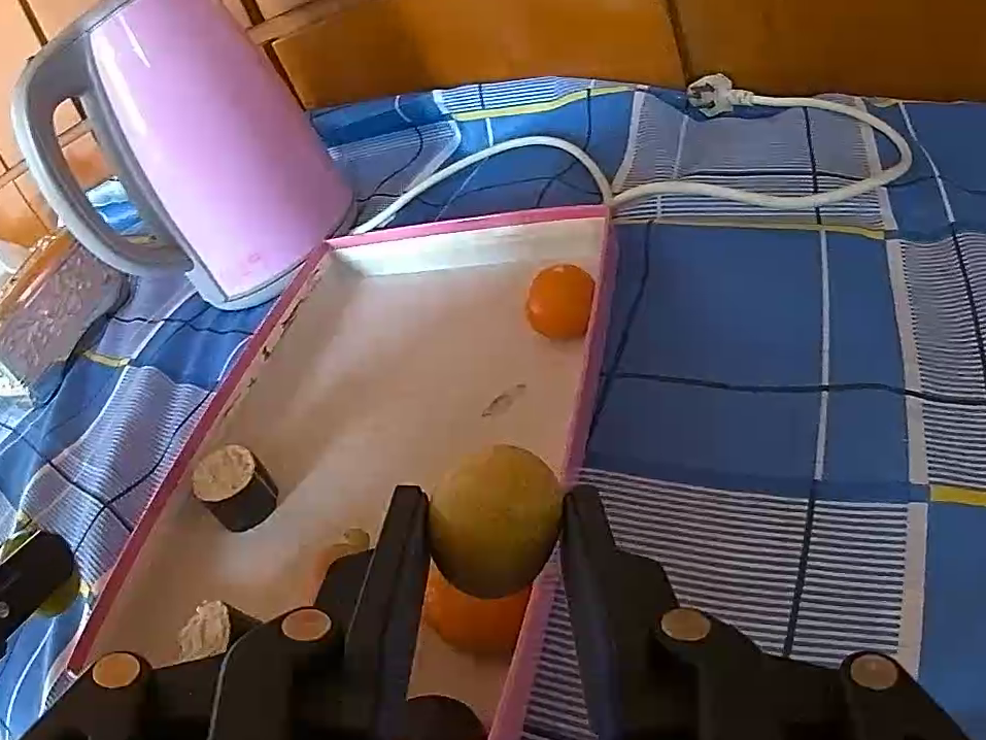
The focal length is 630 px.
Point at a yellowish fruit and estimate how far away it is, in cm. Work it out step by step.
Location: (493, 524)
Endpoints: (450, 583), (539, 458)
Size in the image = √((539 - 450)² + (583 - 458)²) = 153 px
True size ≈ 2.8 cm
Depth = focal length · true size / size in the image = 630 · 2.8 / 153 = 11.5 cm
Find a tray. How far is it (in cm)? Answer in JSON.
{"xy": [401, 356], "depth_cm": 33.5}
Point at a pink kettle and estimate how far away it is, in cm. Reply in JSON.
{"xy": [224, 165], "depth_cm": 38.3}
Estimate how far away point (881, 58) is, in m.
0.366
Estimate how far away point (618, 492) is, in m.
0.235
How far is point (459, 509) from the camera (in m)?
0.108
